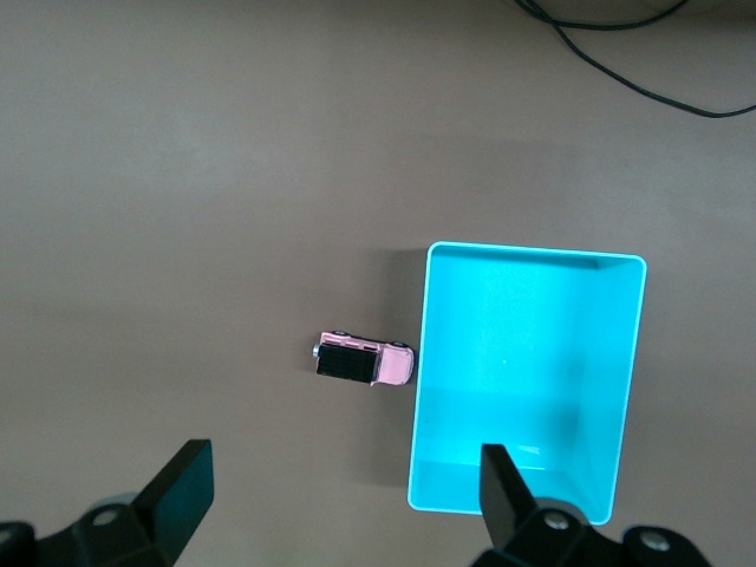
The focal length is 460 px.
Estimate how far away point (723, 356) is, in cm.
60.2
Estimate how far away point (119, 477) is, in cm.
66.0
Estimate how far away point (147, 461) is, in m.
0.655
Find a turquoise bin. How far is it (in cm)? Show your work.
Position in the image: (528, 337)
Edge pixels: (419, 373), (628, 391)
Apparent size = sqrt((628 - 419)**2 + (391 - 373)**2) = 210 px
Real size ~ 25.3 cm
Depth = focal length * real size / apparent size = 460 * 25.3 / 210 = 55.4 cm
